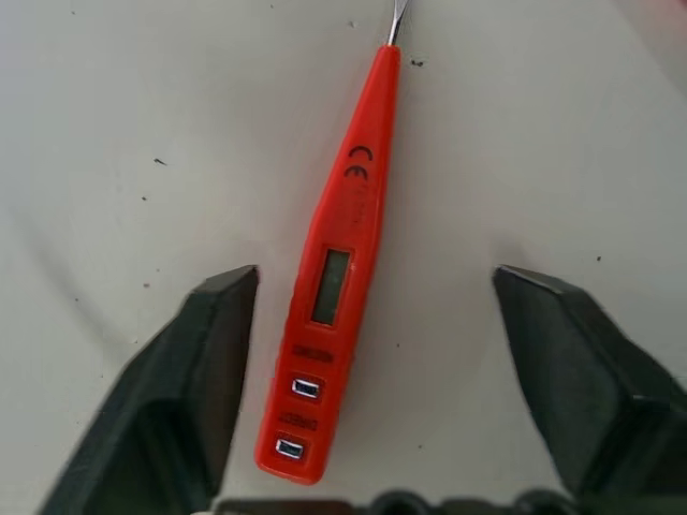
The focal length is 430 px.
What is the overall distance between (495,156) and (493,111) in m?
0.010

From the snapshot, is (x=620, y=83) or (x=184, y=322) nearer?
(x=184, y=322)

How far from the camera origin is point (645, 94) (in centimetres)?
9.4

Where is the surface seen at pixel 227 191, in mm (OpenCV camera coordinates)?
(-28, -16, 103)

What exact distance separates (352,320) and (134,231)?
2.36 inches

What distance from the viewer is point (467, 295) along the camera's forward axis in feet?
0.319

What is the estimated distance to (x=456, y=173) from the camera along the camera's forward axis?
0.097 metres

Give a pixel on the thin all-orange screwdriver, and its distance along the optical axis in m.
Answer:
(338, 269), 0.095 m

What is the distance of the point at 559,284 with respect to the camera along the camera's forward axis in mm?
84

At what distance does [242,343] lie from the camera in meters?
0.092

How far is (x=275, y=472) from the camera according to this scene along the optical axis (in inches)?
3.78

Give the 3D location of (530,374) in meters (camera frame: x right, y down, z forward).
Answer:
(0.039, 0.024, 0.087)

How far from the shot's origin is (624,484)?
0.066 meters

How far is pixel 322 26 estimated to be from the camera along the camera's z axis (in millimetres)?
100

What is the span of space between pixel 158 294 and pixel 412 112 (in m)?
0.076

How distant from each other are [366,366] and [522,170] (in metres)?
0.057

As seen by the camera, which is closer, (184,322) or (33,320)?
(184,322)
